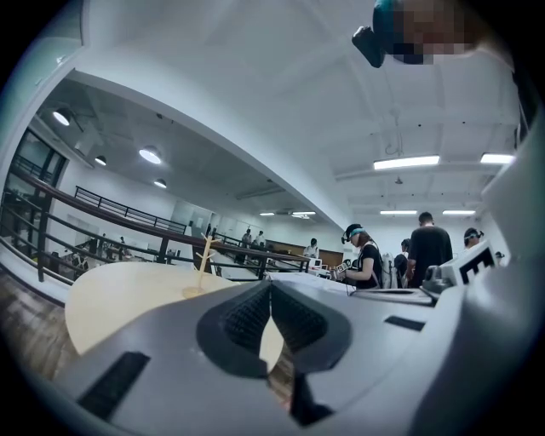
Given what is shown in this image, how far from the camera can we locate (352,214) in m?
5.313

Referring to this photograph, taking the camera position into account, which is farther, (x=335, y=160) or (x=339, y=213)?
(x=339, y=213)

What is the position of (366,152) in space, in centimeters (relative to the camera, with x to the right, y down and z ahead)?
(226.4, -155.6, 245.1)

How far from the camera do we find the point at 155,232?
0.919 meters

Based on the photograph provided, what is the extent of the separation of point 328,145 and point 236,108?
2.199 meters

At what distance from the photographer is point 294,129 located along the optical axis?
7.457 feet

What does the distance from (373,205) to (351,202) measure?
942 mm

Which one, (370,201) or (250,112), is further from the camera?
(370,201)

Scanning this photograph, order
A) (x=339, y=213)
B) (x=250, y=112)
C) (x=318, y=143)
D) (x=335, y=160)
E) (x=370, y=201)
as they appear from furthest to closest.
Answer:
1. (x=370, y=201)
2. (x=339, y=213)
3. (x=335, y=160)
4. (x=318, y=143)
5. (x=250, y=112)

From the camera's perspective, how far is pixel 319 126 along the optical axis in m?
2.200

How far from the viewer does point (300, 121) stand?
2193mm

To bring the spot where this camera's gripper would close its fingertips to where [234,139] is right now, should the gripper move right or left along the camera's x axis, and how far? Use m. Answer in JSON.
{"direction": "left", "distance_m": 0.448}

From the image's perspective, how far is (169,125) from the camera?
2528mm

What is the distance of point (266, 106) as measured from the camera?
1752 mm

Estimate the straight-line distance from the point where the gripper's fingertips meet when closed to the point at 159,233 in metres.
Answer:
1.319

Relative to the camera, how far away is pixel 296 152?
91.26 inches

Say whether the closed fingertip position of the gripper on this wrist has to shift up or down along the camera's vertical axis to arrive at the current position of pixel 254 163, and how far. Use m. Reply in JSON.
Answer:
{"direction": "up", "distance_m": 0.819}

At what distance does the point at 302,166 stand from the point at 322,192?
94.4cm

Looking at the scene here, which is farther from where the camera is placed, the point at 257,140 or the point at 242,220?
the point at 242,220

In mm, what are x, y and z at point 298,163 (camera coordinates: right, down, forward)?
(520, -1040, 2323)

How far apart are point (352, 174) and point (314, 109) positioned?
2236mm

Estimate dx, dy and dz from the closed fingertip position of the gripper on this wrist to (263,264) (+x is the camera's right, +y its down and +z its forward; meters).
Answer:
(-0.118, 0.610, 1.669)

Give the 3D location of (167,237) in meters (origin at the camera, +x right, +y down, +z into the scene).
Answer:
(-0.961, 0.176, 0.995)

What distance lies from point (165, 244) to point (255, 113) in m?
2.072

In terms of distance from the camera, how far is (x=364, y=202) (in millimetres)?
4578

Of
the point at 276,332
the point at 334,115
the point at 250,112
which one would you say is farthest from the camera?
the point at 334,115

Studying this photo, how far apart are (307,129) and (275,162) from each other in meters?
1.324
